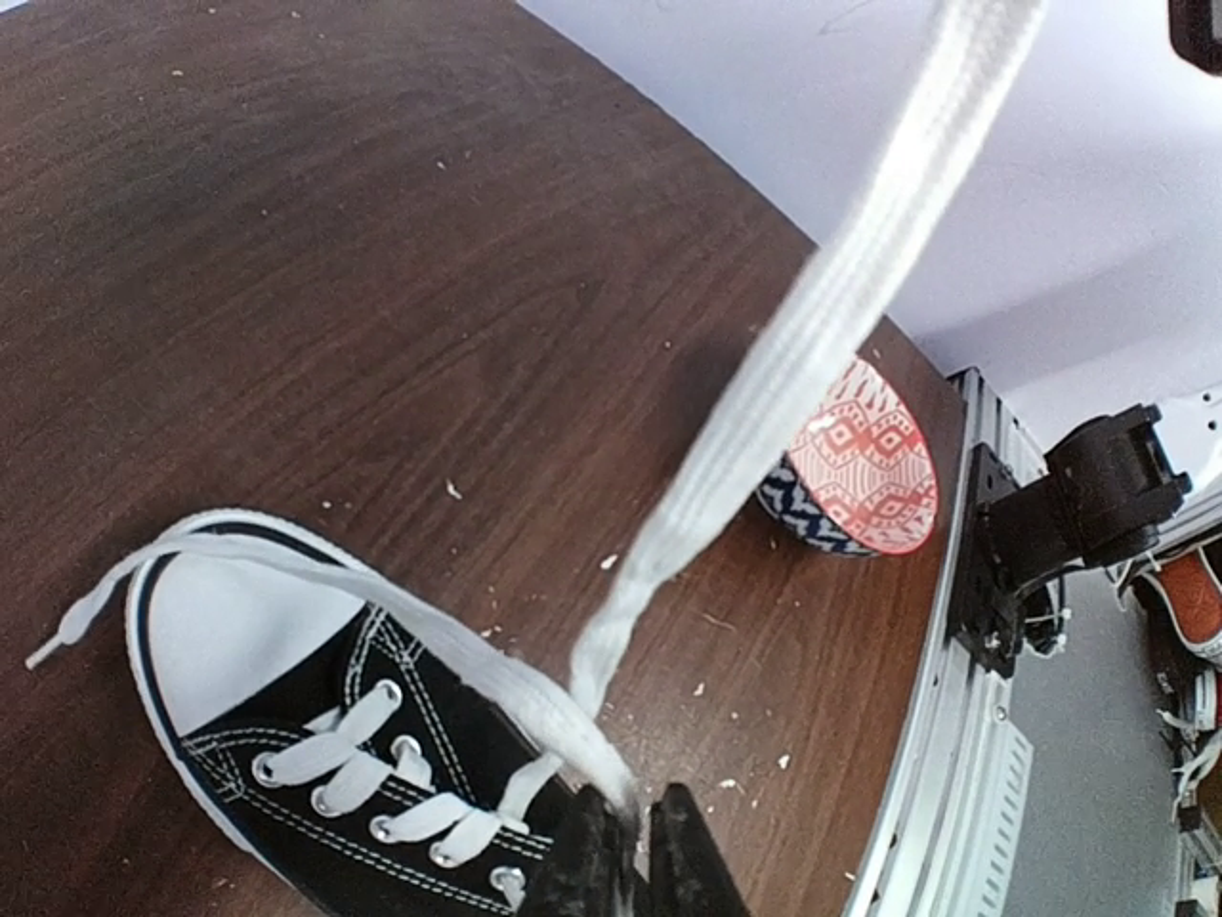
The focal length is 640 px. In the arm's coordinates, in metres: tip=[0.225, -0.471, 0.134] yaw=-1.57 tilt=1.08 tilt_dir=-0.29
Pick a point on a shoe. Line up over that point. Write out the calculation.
Shoe: pixel (333, 746)
Where the gripper would land: (497, 820)
Error right in the image ≈ -0.044 m
Error up in the image ≈ 0.013 m
Image right, in the arm's axes = (cos(yaw), sin(yaw)) = (cos(-1.57), sin(-1.57)) = (0.001, -1.000)
Image up, in the arm's axes = (-sin(yaw), cos(yaw)) = (1.000, 0.001)
Move = error right × image right + error up × image up = -0.044 × (0.001, -1.000) + 0.013 × (1.000, 0.001) = (0.013, 0.044) m
Goal = tip + move = (0.225, -0.471) + (0.013, 0.044) = (0.238, -0.427) m
Length of the move = √(0.013² + 0.044²) = 0.046 m
Lined up to begin with (within 0.02 m)? 0.046 ≥ 0.02, so no
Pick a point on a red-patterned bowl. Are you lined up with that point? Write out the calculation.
Red-patterned bowl: pixel (850, 488)
Where the gripper would land: (497, 820)
Error right in the image ≈ 0.188 m
Error up in the image ≈ 0.174 m
Image right, in the arm's axes = (cos(yaw), sin(yaw)) = (cos(-1.57), sin(-1.57)) = (0.001, -1.000)
Image up, in the arm's axes = (-sin(yaw), cos(yaw)) = (1.000, 0.001)
Move = error right × image right + error up × image up = 0.188 × (0.001, -1.000) + 0.174 × (1.000, 0.001) = (0.174, -0.188) m
Goal = tip + move = (0.225, -0.471) + (0.174, -0.188) = (0.399, -0.659) m
Length of the move = √(0.174² + (-0.188)²) = 0.256 m
Lined up (within 0.02 m)? 0.256 ≥ 0.02, so no
